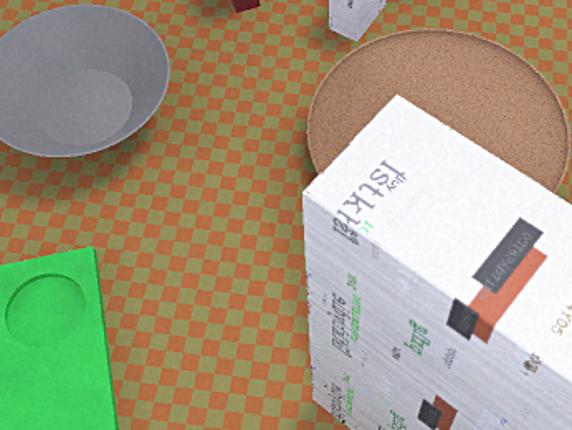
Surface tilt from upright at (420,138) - 90°
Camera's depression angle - 60°
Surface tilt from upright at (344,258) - 0°
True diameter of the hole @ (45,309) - 2 inches
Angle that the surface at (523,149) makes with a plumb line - 90°
